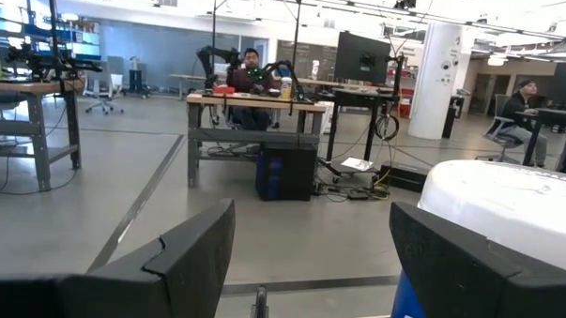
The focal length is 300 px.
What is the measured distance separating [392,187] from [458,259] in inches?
117.14

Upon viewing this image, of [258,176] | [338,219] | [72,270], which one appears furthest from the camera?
[258,176]

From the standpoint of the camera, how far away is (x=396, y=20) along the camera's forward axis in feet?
14.590

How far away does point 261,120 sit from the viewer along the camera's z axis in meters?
2.617

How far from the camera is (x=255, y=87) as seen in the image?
95.35 inches

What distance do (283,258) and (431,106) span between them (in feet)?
10.802

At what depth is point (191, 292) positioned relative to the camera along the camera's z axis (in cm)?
7.0

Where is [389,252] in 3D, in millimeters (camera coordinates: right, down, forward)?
(672, 594, 1908)

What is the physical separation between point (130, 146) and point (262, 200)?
2.033 meters

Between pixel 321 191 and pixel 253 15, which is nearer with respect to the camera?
pixel 321 191

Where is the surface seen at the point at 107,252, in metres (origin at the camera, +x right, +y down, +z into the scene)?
(-1.048, 0.561, 1.812)

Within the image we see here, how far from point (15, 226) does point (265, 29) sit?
4.001 meters

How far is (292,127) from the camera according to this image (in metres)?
2.747

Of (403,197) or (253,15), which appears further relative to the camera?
(253,15)

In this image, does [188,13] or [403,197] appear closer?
[403,197]

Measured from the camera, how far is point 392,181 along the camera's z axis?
9.365 feet

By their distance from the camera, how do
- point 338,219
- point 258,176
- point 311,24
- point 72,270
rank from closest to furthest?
point 72,270, point 338,219, point 258,176, point 311,24

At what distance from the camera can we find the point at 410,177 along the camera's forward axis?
277.3 cm

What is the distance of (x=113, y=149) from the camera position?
3.535 metres

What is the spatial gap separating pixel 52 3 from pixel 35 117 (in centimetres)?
145.4

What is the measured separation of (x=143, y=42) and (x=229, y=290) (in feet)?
16.004

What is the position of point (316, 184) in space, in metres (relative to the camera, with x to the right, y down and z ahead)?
(0.305, 0.228, 2.740)

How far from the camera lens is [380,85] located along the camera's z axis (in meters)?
2.451
